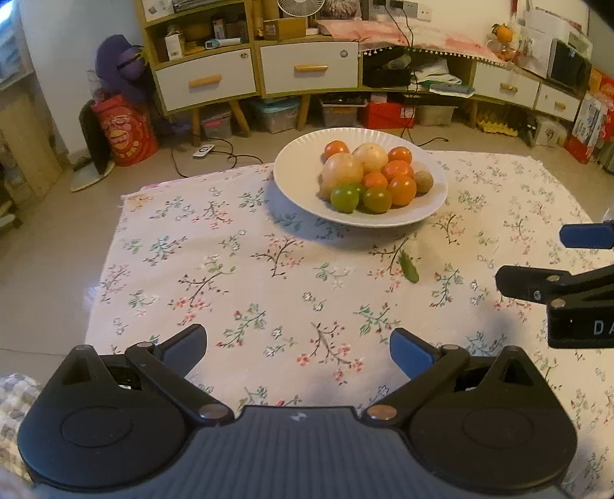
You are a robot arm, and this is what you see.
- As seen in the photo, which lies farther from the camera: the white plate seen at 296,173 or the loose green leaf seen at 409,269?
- My answer is the white plate.
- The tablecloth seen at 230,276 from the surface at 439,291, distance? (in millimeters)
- The distance is about 209 millimeters.
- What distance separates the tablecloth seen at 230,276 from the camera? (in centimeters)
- 28.3 centimeters, roughly.
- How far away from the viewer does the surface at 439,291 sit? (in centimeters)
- Roughly 25.8 centimeters.
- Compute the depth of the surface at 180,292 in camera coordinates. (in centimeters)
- Its depth is about 27.1 centimeters.
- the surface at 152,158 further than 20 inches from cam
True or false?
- True
